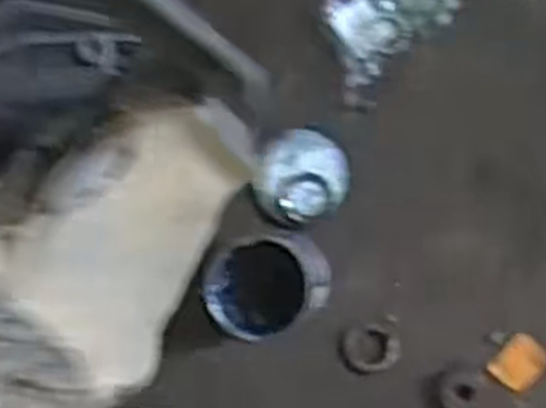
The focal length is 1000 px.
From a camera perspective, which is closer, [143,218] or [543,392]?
[143,218]

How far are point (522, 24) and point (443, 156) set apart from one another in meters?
0.148

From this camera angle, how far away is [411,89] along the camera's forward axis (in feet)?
3.239

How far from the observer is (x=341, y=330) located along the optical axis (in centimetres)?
100.2

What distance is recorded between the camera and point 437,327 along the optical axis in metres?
0.986

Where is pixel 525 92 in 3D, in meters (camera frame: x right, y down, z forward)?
(0.243, -0.108, 0.950)

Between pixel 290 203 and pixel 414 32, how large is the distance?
21.0 cm

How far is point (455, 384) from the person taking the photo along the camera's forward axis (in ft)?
3.207

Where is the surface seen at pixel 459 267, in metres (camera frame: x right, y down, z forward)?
(0.186, 0.064, 0.982)

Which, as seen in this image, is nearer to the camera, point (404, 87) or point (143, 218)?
point (143, 218)

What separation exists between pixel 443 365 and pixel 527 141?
0.774 feet

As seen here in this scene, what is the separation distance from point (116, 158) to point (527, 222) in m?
0.576

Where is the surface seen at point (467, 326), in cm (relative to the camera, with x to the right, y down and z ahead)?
(19.3, 12.2, 97.7)

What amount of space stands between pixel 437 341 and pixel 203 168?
0.354 metres

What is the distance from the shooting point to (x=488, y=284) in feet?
3.193

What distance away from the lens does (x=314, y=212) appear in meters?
1.011

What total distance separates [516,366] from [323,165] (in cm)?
27.8

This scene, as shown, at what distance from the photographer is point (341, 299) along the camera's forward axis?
3.302 feet

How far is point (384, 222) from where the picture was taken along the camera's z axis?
100.2 centimetres

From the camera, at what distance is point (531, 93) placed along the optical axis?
947 millimetres
